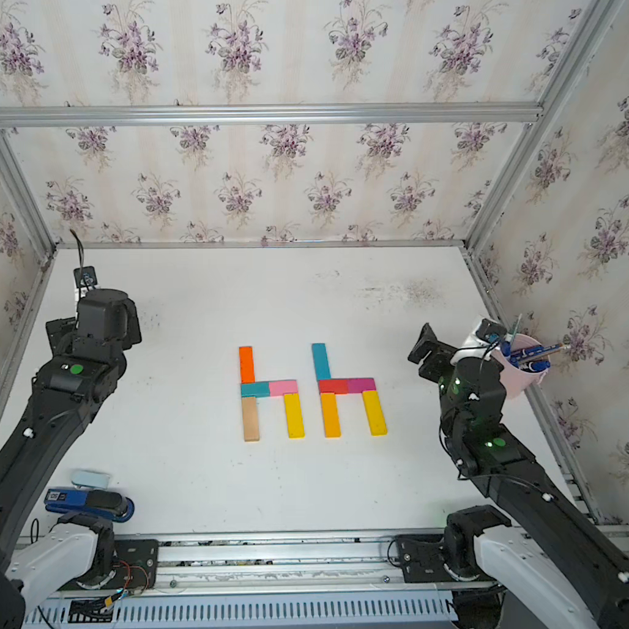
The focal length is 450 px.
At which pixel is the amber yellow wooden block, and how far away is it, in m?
(331, 428), 0.903 m
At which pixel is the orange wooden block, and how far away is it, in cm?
(246, 369), 97.3 cm
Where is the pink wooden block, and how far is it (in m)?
(279, 388), 0.948 m
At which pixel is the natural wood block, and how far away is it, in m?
(249, 409), 0.923 m
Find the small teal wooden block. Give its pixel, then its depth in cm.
(258, 388), 95.0 cm
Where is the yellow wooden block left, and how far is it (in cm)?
(295, 418), 91.2 cm
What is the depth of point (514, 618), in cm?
71.2
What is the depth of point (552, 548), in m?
0.564
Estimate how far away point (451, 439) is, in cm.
63.6
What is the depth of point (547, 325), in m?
1.028
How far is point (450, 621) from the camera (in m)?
0.709
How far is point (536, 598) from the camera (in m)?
0.541
